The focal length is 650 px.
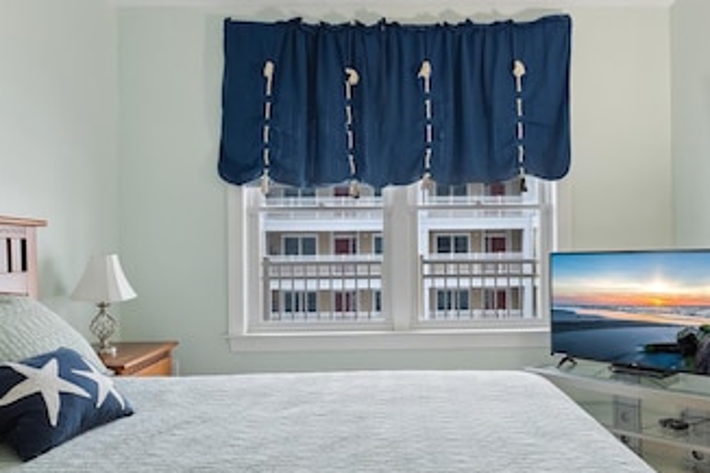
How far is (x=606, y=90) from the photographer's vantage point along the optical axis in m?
3.75

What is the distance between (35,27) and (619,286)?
299 centimetres

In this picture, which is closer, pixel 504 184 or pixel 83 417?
pixel 83 417

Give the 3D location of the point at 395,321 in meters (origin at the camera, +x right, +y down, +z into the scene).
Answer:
(0.25, 0.51, 3.83)

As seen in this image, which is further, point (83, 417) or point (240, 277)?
point (240, 277)

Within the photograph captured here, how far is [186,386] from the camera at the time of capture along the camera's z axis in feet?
7.50

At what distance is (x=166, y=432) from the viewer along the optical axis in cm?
176

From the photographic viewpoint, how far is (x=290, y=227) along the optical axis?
392 cm

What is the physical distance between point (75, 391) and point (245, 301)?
2043mm

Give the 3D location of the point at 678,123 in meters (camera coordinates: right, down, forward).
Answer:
(1.87, -0.65, 3.65)

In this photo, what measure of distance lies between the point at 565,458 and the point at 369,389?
906 millimetres

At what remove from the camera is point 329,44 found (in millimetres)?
3754

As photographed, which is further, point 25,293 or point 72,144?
point 72,144

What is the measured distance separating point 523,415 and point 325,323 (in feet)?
7.18

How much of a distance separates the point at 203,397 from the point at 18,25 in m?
1.86

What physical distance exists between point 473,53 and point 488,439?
267 cm

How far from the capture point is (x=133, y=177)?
12.5 ft

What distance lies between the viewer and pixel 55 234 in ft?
10.3

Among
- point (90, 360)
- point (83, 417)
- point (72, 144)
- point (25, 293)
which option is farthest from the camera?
point (72, 144)

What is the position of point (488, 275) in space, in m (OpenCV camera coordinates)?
(0.81, 0.24, 3.87)

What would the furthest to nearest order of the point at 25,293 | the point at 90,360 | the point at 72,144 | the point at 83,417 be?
1. the point at 72,144
2. the point at 25,293
3. the point at 90,360
4. the point at 83,417

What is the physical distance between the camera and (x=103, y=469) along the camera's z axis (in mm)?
1469

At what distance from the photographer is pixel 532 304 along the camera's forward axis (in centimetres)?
386
